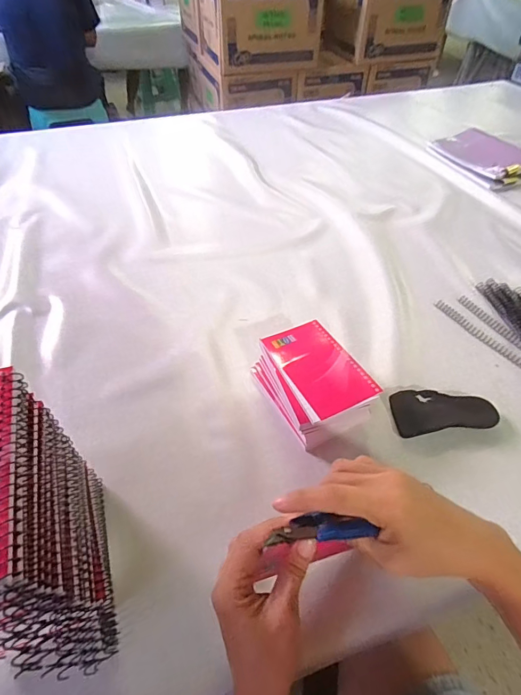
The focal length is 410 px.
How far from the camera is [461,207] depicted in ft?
2.63

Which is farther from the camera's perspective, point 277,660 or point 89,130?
point 89,130

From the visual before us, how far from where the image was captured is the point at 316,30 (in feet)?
5.00

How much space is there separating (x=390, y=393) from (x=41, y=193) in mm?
792

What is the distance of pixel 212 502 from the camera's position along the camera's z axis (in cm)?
41.6

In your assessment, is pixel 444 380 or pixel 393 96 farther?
pixel 393 96

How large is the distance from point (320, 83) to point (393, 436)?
1.65m

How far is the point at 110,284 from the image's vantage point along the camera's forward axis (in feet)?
2.14

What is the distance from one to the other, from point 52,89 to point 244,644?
78.66 inches

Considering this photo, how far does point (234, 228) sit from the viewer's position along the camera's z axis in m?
0.78

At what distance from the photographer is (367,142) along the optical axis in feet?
3.27

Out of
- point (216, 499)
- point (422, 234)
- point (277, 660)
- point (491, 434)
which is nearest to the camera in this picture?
point (277, 660)

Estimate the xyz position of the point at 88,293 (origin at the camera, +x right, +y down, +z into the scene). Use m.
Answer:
(-0.266, -0.084, 0.638)

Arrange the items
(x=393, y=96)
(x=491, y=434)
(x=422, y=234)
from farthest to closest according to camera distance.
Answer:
(x=393, y=96)
(x=422, y=234)
(x=491, y=434)

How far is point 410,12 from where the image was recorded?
1.54m

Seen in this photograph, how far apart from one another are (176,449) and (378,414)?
23.5 cm

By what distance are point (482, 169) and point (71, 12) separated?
1.69 metres

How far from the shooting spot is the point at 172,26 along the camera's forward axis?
1856mm

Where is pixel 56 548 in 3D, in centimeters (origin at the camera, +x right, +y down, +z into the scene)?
(-12.8, 12.6, 25.9)

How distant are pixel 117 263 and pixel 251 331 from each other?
27.4cm

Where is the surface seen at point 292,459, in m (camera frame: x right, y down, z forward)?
(0.035, 0.122, 0.450)

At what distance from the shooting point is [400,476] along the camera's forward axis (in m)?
0.28
